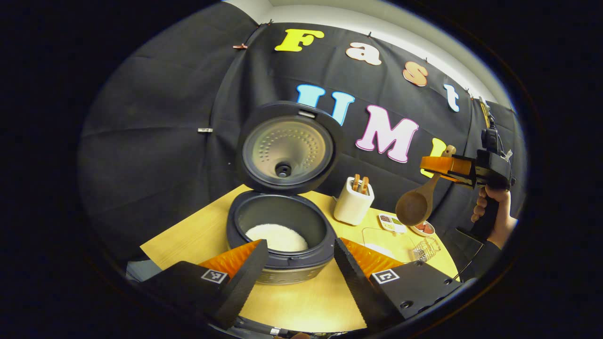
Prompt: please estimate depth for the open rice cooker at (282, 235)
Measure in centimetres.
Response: Approximately 36.5 centimetres.

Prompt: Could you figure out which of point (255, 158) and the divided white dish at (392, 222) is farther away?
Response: Looks like the divided white dish at (392, 222).

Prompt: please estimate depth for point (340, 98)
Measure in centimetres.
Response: 72.3 centimetres.

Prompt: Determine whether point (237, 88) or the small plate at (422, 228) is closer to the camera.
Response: Looks like the small plate at (422, 228).

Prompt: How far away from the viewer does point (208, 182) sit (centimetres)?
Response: That's 84.3 centimetres.

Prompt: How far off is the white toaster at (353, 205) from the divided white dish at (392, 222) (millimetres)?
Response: It comes to 299 millimetres.

